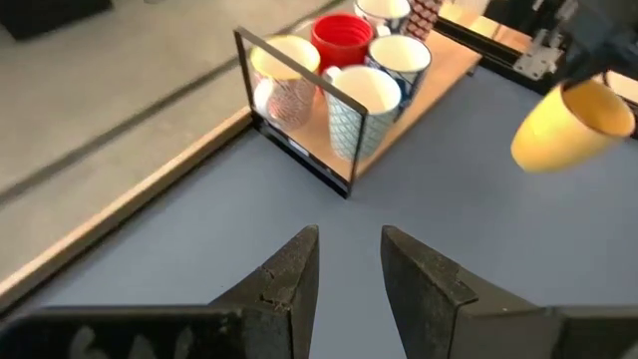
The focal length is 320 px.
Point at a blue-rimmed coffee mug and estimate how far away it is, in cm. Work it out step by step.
Location: (400, 55)
Edge pixels: (382, 36), (419, 88)
Apparent span = sqrt((419 - 382)**2 + (88 - 36)**2) = 64 px
Physical span ~ 8.8 cm
Depth = focal length * physical span / apparent span = 320 * 8.8 / 64 = 44.0 cm
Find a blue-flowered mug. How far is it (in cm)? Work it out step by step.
Location: (386, 15)
Edge pixels: (359, 16), (408, 16)
Apparent span = 408 - 359 = 49 px
Physical span ~ 7.3 cm
Depth = focal length * physical span / apparent span = 320 * 7.3 / 49 = 47.7 cm
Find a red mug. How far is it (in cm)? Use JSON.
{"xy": [342, 35], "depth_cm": 48.6}
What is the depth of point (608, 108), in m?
0.367
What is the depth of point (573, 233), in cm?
46.8
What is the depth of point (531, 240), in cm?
45.8
